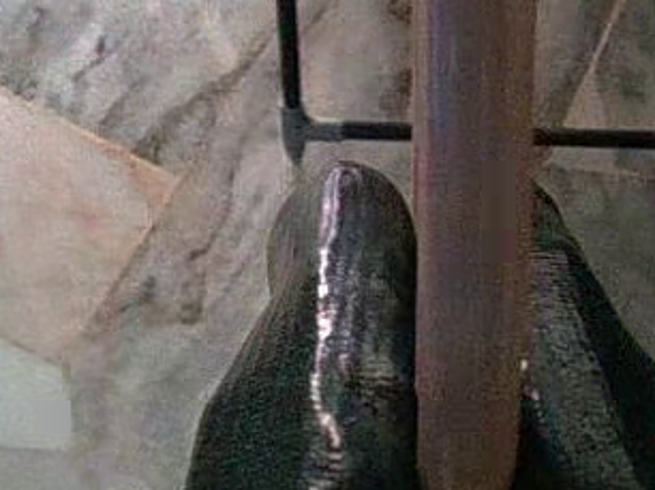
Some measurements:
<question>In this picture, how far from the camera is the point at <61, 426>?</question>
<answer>714mm.</answer>
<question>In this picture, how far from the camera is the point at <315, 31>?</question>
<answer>823mm.</answer>
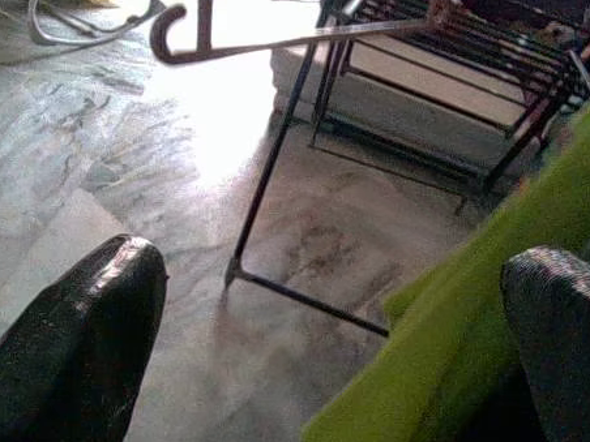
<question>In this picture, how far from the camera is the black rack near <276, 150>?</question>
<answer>925mm.</answer>
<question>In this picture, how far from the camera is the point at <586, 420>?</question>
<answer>75mm.</answer>
